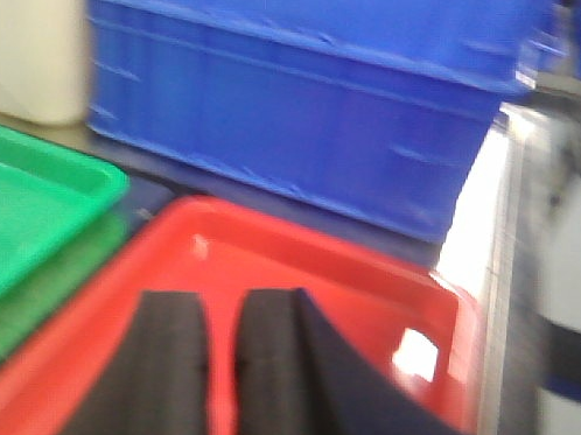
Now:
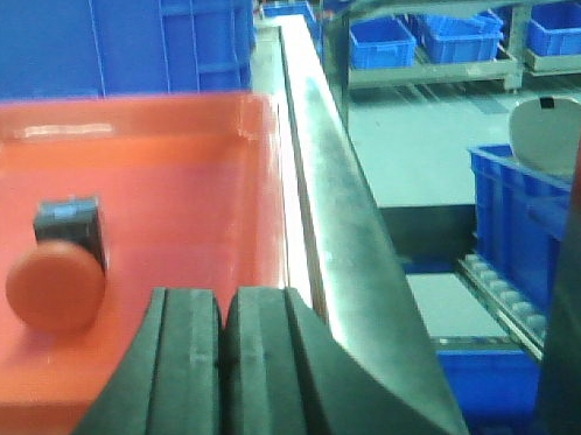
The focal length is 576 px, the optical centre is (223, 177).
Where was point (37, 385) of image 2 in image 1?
out of view
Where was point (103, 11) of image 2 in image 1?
[336, 128]
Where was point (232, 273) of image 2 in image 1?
out of view
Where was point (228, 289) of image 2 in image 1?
out of view
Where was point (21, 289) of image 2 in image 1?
out of view
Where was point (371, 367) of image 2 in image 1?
out of view
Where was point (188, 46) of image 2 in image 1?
[407, 184]
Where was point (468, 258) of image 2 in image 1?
out of view
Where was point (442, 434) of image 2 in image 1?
on the gripper
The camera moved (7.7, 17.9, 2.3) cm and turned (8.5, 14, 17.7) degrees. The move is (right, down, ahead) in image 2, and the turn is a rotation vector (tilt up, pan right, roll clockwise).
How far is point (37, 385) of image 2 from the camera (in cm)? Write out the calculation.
Same point in image 1: out of view, so can't triangulate
Estimated depth ≈ 18.6 cm
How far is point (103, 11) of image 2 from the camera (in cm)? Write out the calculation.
Same point in image 1: (336, 128)
Lens distortion: small
Without the rotation = (336, 128) rotated by (-8.5, -14, -17.7) degrees = (189, 203)
Parallax in y = 203 − 11 = 192 px
Pixels from centre = 203 − 177 = 26 px
Depth = (focal length × move down − pixels from centre × move ahead) ÷ parallax = (576 × 17.9 − 26 × 2.3) ÷ 192 = (10310.4 − 59.8) ÷ 192 = 10250.6 ÷ 192 = 53.4 cm
